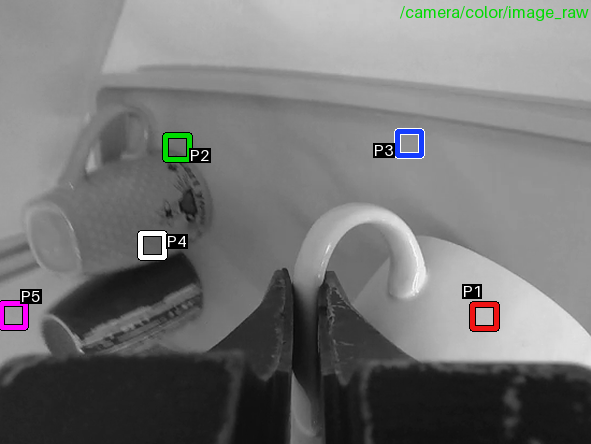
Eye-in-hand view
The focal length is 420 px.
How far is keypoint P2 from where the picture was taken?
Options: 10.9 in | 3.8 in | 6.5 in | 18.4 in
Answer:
10.9 in
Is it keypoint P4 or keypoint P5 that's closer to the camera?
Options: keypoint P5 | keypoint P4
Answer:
keypoint P4
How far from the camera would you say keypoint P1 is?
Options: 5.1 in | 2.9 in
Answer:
5.1 in
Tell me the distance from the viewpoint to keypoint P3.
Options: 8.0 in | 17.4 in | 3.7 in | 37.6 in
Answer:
8.0 in
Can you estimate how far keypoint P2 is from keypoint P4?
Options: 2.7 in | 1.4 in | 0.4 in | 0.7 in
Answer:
2.7 in
